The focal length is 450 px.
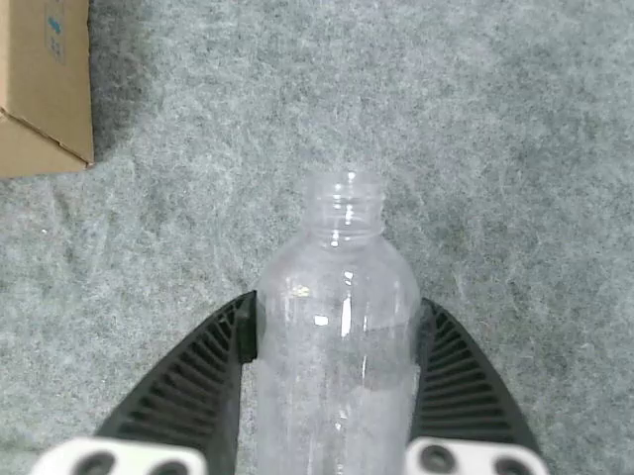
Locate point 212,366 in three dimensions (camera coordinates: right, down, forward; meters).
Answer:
(-0.026, 0.029, 0.102)

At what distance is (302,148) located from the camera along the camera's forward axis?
188mm

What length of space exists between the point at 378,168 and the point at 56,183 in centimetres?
13.4

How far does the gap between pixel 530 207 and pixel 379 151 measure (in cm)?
6.5

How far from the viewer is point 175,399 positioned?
8.9 centimetres

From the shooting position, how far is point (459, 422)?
8.5 centimetres

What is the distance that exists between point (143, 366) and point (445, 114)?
0.161m

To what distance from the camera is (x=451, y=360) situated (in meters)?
0.104

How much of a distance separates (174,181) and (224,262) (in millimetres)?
40

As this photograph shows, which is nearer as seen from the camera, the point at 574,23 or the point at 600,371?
the point at 600,371

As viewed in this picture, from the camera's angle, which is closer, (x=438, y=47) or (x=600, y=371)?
(x=600, y=371)

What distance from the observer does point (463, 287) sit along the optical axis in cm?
17.9

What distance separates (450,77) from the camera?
19.1 centimetres

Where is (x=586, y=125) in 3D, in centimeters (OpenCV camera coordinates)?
(10.8, -4.7, 18.7)

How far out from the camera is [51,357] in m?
0.177

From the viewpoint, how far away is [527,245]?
0.180m
